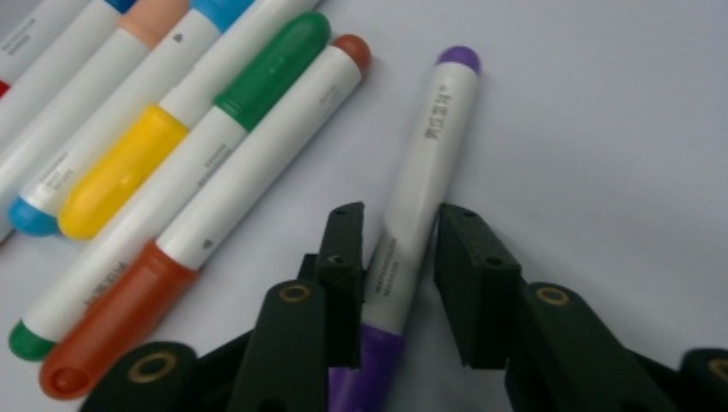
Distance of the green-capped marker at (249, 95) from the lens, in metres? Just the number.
0.116
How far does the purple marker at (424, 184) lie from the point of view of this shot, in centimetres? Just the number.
10.8
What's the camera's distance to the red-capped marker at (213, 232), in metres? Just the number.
0.107
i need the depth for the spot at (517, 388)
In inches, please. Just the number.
2.7
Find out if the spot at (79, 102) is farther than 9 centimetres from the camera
yes
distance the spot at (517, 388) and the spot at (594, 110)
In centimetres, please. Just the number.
9.4
